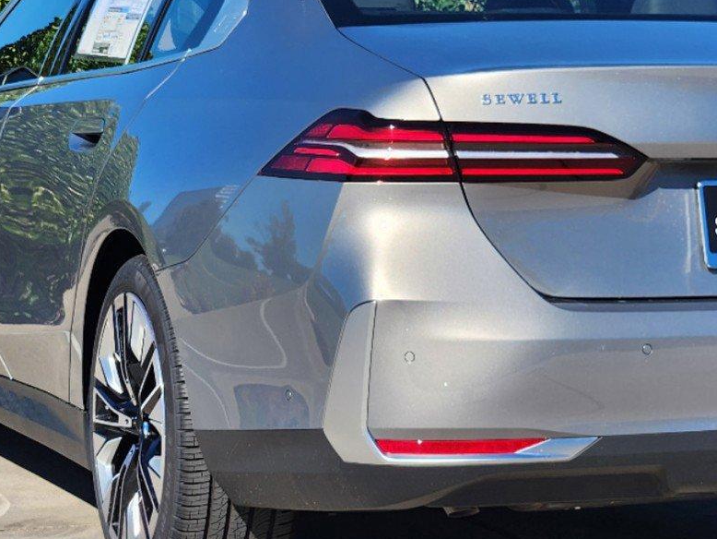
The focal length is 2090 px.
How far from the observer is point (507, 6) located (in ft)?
15.7

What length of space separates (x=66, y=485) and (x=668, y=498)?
289 cm

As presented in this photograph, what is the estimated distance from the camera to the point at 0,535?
598cm

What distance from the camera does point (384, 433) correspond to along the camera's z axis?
4189 millimetres

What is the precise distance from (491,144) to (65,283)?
1.70 metres

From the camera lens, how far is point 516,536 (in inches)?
231

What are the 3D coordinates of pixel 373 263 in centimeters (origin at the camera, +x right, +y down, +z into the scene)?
(3, -1, 413)

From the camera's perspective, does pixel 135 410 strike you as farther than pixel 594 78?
Yes

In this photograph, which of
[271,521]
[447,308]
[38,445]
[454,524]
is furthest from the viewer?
[38,445]

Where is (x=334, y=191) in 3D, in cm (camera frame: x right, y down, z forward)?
(-5, -16, 419)

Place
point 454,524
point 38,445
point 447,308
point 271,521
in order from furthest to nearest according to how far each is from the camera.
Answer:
point 38,445, point 454,524, point 271,521, point 447,308

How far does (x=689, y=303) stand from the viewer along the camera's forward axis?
13.8 feet

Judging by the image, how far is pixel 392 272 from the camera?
4.12 metres

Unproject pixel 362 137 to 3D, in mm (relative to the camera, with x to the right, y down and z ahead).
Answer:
(8, -263, 4183)

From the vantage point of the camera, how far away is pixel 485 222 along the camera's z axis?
4141 millimetres

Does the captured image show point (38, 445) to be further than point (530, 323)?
Yes

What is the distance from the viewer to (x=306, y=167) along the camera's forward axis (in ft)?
14.1

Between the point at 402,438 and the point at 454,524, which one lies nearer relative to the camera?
the point at 402,438

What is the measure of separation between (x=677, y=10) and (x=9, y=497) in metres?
2.86

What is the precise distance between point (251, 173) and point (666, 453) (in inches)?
41.7

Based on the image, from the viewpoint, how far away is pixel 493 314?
4.14 m

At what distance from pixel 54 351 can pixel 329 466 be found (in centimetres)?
153

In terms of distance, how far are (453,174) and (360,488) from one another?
2.23 feet
